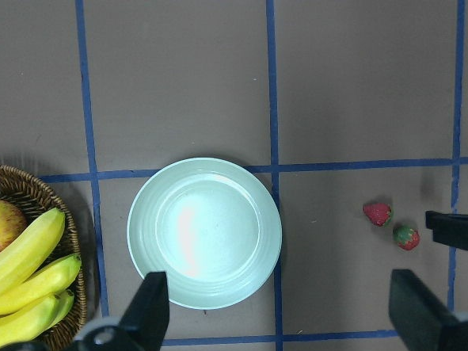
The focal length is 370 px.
remaining stroke from the fingertips to the wicker basket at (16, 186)	31 centimetres
the wicker basket side-to-side offset from the gripper axis	left 32 centimetres
forward reach from the fingertips to the strawberry at (380, 213)	31 centimetres
sideways offset of the strawberry at (380, 213) from fingertips	right 14 centimetres
